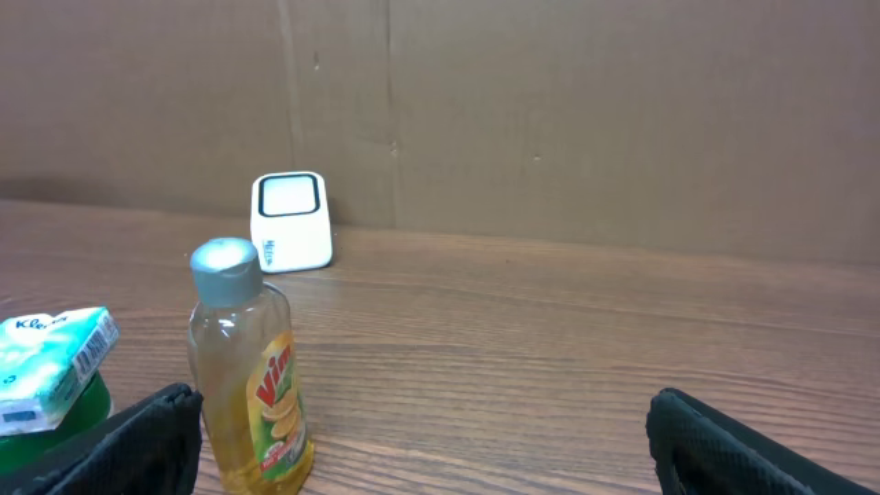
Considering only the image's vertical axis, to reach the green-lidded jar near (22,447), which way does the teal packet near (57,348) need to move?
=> down
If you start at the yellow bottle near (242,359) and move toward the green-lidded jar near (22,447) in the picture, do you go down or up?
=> down
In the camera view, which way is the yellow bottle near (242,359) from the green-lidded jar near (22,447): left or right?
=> right
